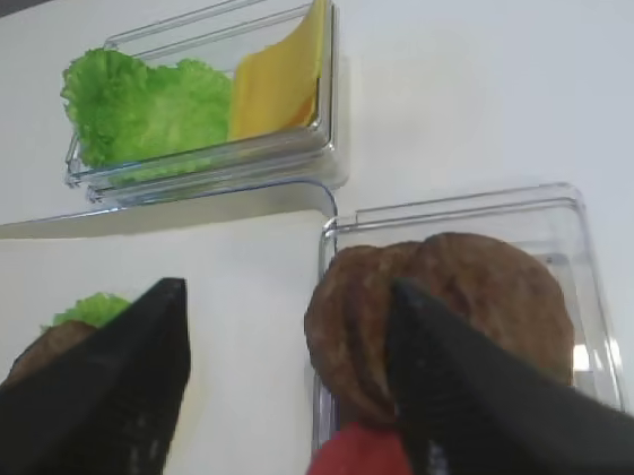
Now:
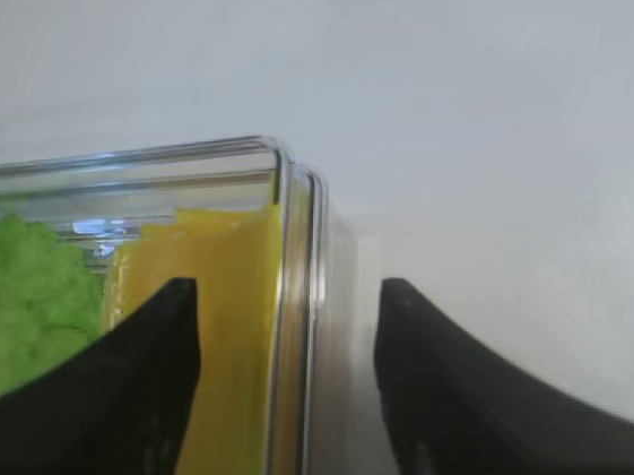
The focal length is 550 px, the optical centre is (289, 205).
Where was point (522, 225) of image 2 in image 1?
[426, 36]
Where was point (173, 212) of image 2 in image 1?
[266, 44]
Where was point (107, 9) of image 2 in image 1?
out of view
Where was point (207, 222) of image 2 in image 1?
[284, 40]
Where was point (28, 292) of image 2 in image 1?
[190, 89]
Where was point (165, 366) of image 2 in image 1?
on the gripper
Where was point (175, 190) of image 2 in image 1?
[271, 24]
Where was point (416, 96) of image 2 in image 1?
[378, 2]
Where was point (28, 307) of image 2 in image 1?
[191, 94]
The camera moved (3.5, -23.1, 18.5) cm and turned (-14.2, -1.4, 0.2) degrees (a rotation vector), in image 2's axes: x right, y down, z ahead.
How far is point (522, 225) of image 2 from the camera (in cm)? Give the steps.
Same point in image 1: (426, 36)
Lens distortion: small
Without the rotation = (426, 36) rotated by (14.2, 1.4, -0.2) degrees = (457, -132)
Shift in y = -132 − 225 = -357 px
Pixels from centre = -132 − 205 = -337 px
Depth = (focal length × move down − pixels from centre × move ahead) / shift = (550 × (-23.1) − (-337) × 18.5) / (-357) = (-12705 − (-6234.5)) / (-357) = -6470.5 / (-357) = 18.1 cm
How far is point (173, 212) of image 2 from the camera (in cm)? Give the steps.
Same point in image 1: (266, 44)
Lens distortion: small
Without the rotation = (266, 44) rotated by (14.2, 1.4, -0.2) degrees = (277, -119)
Shift in y = -119 − 212 = -331 px
Pixels from centre = -119 − 205 = -324 px
Depth = (focal length × move down − pixels from centre × move ahead) / shift = (550 × (-23.1) − (-324) × 18.5) / (-331) = (-12705 − (-5994)) / (-331) = -6711 / (-331) = 20.3 cm
